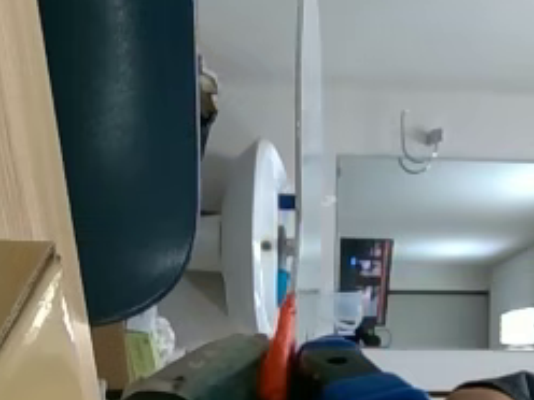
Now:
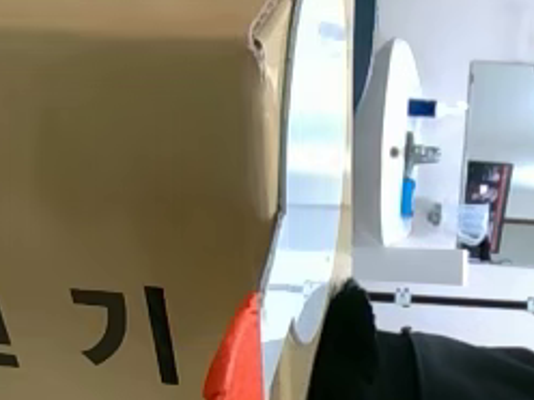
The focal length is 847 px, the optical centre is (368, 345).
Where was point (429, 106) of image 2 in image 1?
[297, 201]
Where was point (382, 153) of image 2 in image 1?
[253, 248]
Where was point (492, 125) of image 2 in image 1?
[365, 209]
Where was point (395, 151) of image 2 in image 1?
[266, 245]
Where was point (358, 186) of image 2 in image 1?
[232, 282]
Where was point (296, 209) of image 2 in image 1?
out of view
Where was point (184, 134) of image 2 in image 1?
out of view
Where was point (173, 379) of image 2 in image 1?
out of view
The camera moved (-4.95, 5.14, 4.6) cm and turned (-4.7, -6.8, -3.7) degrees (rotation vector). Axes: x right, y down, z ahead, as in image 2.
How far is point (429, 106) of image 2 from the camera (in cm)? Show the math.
Same point in image 1: (297, 201)
Lens distortion: small
Without the rotation = (297, 201) rotated by (4.7, 6.8, 3.7) degrees = (409, 128)
Disparity in y = 128 - 106 = 22 px
Pixels from centre = 128 - 345 = -217 px
Depth = (focal length * move down - pixels from centre * move ahead) / disparity = (847 * 5.14 - (-217) * 4.6) / 22 = (4353.58 - (-998.2)) / 22 = 5351.78 / 22 = 243.3 cm
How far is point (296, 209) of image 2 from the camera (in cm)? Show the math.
Same point in image 1: out of view, so can't triangulate
Depth by eye: about 12.8 cm
